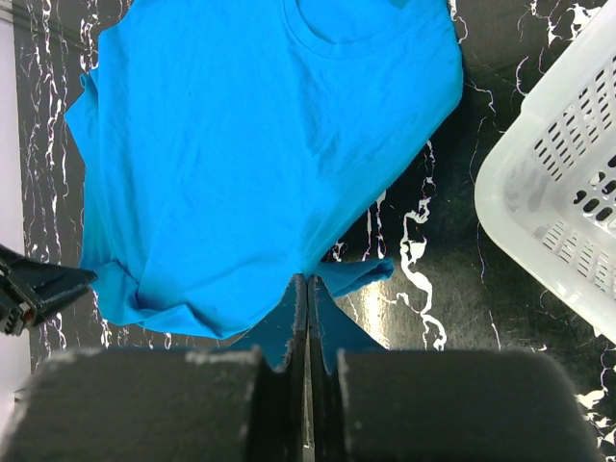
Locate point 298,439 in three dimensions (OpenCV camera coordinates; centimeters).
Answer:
(-0.2, 3.7, 6.9)

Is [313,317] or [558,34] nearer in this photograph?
[313,317]

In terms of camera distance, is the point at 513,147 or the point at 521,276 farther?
the point at 521,276

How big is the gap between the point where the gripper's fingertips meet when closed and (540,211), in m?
0.180

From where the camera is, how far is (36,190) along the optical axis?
0.653 m

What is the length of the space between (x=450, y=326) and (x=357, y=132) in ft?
0.615

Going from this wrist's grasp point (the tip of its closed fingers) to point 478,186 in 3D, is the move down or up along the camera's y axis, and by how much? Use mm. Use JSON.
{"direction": "up", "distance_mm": 46}

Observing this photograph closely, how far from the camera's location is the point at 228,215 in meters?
0.426

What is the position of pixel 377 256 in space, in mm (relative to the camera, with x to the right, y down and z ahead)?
(60, 19, 344)

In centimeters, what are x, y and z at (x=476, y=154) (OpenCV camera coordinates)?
(13.2, -6.5, 30.0)

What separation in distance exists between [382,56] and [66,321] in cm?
62.0

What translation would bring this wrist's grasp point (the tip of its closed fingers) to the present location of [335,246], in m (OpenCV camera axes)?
(0.024, -0.008, 0.214)

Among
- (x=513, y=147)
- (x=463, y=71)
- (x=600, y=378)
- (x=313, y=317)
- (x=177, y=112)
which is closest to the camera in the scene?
(x=313, y=317)

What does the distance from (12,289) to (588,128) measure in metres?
0.549

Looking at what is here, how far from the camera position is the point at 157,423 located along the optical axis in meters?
0.031

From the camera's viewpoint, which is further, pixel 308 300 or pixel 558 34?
pixel 558 34

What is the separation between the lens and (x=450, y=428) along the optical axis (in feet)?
0.099

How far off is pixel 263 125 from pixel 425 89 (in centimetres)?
17.2

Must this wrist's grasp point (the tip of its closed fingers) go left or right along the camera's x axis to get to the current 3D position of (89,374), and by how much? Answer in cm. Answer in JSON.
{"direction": "left", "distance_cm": 1.8}

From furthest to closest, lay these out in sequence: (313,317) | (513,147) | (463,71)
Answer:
(463,71) > (513,147) > (313,317)

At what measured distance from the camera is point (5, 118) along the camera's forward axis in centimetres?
70.2

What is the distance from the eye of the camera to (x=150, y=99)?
19.50 inches

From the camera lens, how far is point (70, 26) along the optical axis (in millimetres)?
589

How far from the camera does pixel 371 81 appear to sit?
33.8 centimetres

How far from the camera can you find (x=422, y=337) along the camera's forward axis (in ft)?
1.068

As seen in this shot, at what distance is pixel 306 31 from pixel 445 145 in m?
0.182

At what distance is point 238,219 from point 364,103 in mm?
183
